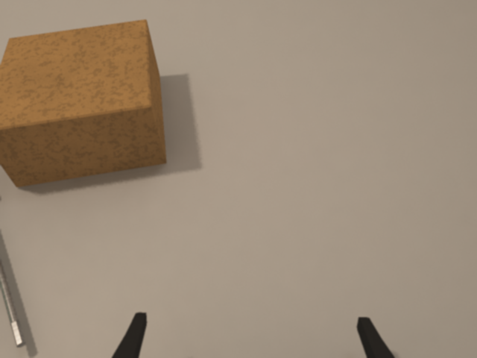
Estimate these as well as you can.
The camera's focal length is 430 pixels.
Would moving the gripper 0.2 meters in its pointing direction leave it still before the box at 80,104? No
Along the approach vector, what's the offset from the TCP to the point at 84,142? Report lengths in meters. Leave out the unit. 0.080
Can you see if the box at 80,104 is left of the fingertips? Yes
